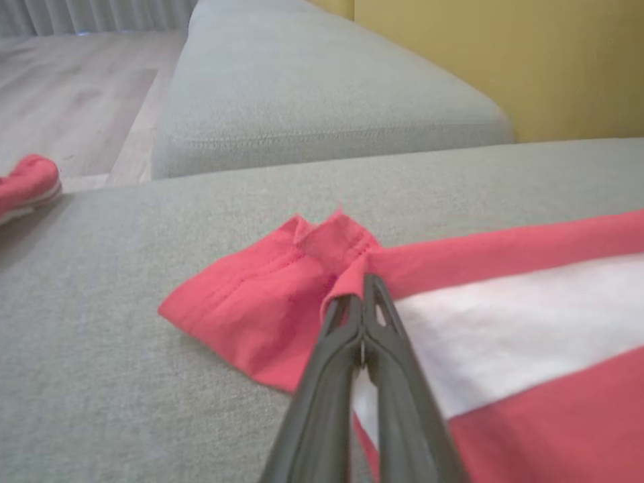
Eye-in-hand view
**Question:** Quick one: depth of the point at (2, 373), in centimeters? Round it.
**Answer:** about 14 cm

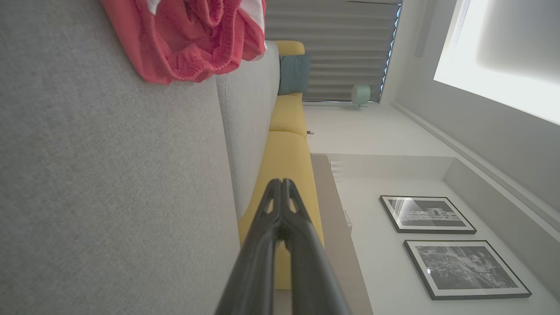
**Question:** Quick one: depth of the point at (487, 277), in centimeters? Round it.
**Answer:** about 124 cm

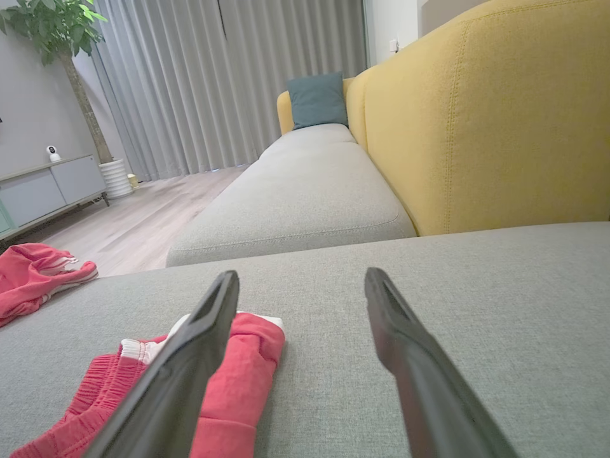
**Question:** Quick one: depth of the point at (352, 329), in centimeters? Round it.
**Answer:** about 28 cm

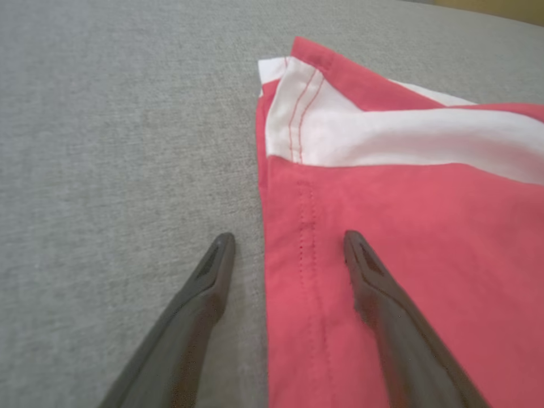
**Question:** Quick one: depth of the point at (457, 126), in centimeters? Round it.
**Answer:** about 11 cm

